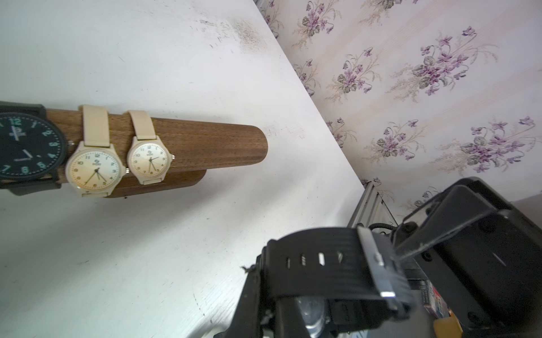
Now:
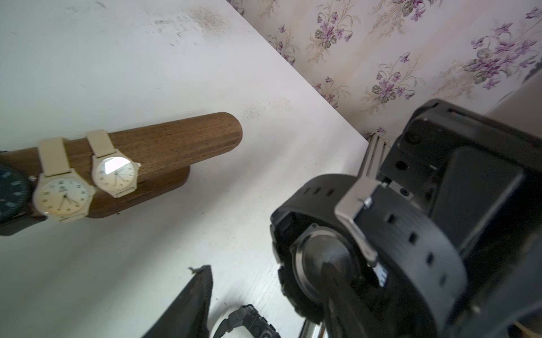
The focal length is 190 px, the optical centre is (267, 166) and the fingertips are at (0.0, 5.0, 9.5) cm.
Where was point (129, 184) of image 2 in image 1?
[159, 174]
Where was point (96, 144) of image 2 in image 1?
[139, 126]
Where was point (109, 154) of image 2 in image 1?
[149, 139]
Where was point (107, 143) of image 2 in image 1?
[150, 127]
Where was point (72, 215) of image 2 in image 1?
[97, 192]
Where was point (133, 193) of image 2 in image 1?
[156, 183]
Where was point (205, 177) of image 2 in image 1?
[216, 182]
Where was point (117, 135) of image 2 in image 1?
[158, 122]
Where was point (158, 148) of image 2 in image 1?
[192, 145]
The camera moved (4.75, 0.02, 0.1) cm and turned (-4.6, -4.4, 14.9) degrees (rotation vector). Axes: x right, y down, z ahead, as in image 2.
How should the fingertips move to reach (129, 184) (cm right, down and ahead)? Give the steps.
In image 1: (159, 174)
Lens distortion: small
Without the rotation = (159, 174) rotated by (4.6, 4.4, -14.9) degrees = (181, 183)
Parallax in x = 181 − 129 = 52 px
Pixels from centre = 181 − 267 = -86 px
Depth = (focal length × move right − pixels from centre × move ahead) ÷ parallax = (190 × 4.75 − (-86) × 0.1) ÷ 52 = (902.5 − (-8.6)) ÷ 52 = 911.1 ÷ 52 = 17.5 cm
Right of the camera ≈ -12.7 cm
Down from the camera ≈ 1.5 cm
From the fingertips = (right, down, depth) − fingertips = (-12.7, 1.5, 17.5) − (0.0, 5.0, 9.5) = (-12.7, -3.5, 8.0) cm
Between the fingers? no
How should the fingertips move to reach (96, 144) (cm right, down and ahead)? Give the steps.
In image 1: (139, 126)
Lens distortion: small
Without the rotation = (139, 126) rotated by (4.6, 4.4, -14.9) degrees = (150, 144)
Parallax in x = 150 − 96 = 54 px
Pixels from centre = 150 − 267 = -117 px
Depth = (focal length × move right − pixels from centre × move ahead) ÷ parallax = (190 × 4.75 − (-117) × 0.1) ÷ 54 = (902.5 − (-11.7)) ÷ 54 = 914.2 ÷ 54 = 16.9 cm
Right of the camera ≈ -15.2 cm
Down from the camera ≈ -1.8 cm
From the fingertips = (right, down, depth) − fingertips = (-15.2, -1.8, 16.9) − (0.0, 5.0, 9.5) = (-15.2, -6.8, 7.4) cm
Between the fingers? no
